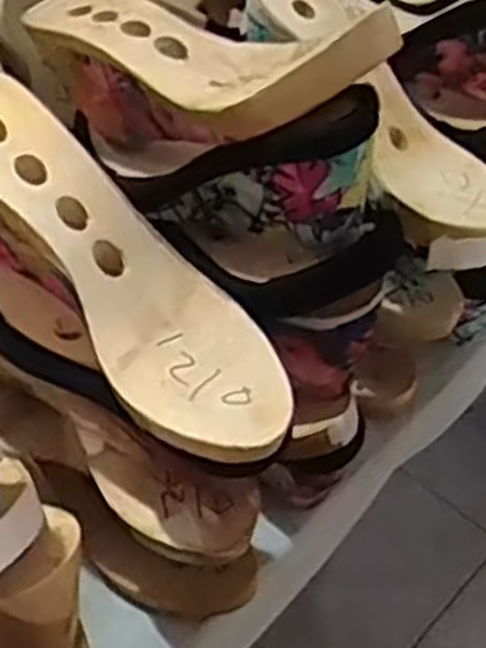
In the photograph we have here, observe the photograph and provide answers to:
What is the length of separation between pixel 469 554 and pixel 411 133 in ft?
3.200

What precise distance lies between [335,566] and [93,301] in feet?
3.620

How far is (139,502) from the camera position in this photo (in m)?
0.561

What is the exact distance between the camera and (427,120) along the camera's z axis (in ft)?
2.145

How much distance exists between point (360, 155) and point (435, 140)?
0.513 ft

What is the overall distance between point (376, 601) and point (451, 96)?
99.0 centimetres

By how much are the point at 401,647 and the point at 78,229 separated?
1136mm

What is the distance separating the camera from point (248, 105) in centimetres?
48.4

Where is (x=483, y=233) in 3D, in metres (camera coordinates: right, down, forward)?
(0.147, -0.055, 0.573)

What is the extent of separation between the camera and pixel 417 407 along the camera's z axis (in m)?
0.756

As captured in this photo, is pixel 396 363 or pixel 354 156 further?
pixel 396 363

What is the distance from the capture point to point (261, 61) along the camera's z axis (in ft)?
1.789

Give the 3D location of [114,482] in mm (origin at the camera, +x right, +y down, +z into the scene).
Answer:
(-77, 95, 566)

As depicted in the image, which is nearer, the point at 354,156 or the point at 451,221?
the point at 354,156

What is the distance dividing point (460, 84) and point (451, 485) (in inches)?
39.58

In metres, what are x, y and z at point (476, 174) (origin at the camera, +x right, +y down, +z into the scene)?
(0.153, -0.097, 0.617)

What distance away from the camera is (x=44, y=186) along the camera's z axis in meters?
0.490

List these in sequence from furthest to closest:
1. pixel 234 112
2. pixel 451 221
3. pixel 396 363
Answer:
1. pixel 396 363
2. pixel 451 221
3. pixel 234 112

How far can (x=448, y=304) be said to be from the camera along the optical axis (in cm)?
67.3

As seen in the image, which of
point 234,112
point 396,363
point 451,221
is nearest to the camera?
point 234,112

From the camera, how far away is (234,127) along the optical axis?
1.630 ft

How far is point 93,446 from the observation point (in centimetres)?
57.2
